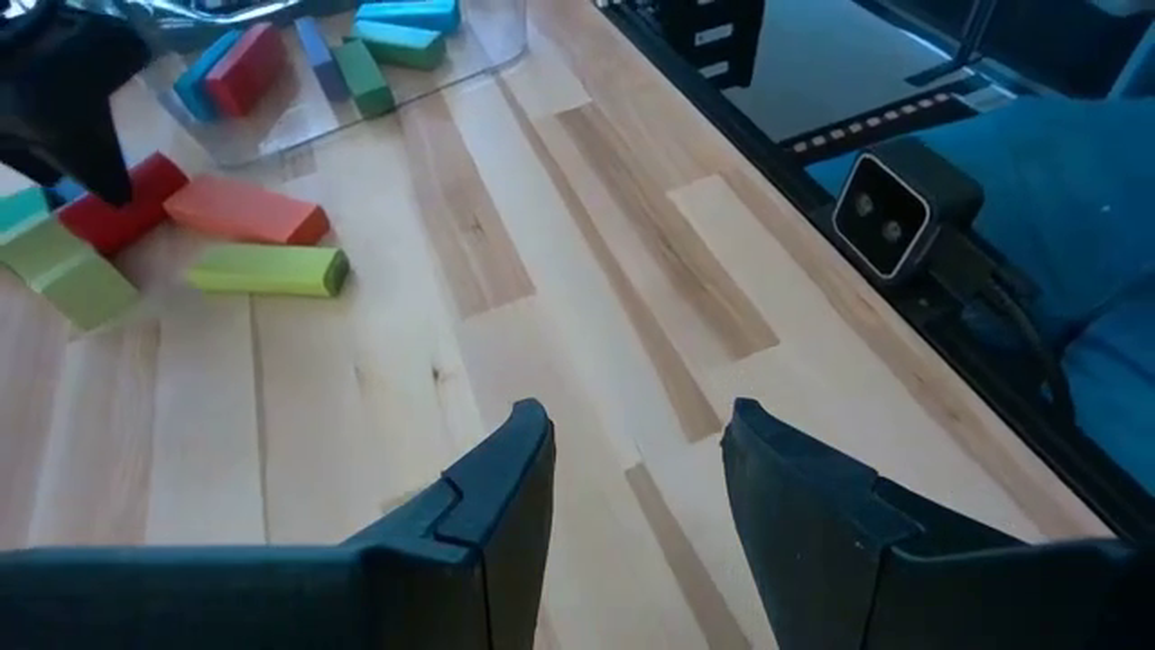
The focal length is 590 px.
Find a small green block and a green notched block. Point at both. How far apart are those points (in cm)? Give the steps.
Small green block: at (85, 287), depth ≈ 27.8 cm
Green notched block: at (38, 242), depth ≈ 29.1 cm
Gap in the image plane ≈ 4.2 cm
Depth gap = 29.1 - 27.8 = 1.3 cm
Distance = √(gap in the image plane² + depth gap²) = √(4.2² + 1.3²) = 4.4 cm
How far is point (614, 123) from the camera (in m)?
0.358
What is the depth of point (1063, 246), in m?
0.491
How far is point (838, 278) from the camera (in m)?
0.271
